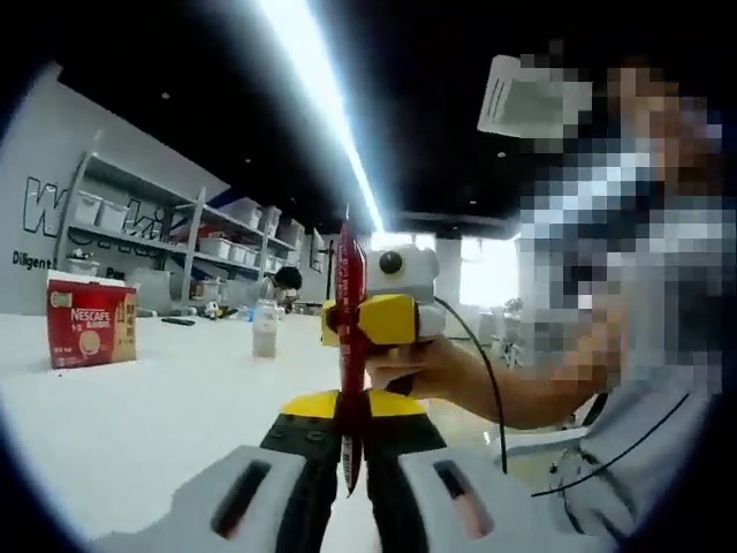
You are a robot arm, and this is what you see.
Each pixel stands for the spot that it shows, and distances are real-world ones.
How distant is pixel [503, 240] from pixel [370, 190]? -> 3.28 metres
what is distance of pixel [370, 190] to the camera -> 3.66 metres
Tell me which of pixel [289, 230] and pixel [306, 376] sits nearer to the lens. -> pixel [306, 376]
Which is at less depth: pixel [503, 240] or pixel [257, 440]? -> pixel [257, 440]
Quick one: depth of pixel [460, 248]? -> 5.04 metres
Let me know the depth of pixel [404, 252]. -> 0.23 metres
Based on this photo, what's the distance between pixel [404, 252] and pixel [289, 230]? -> 4.98 metres
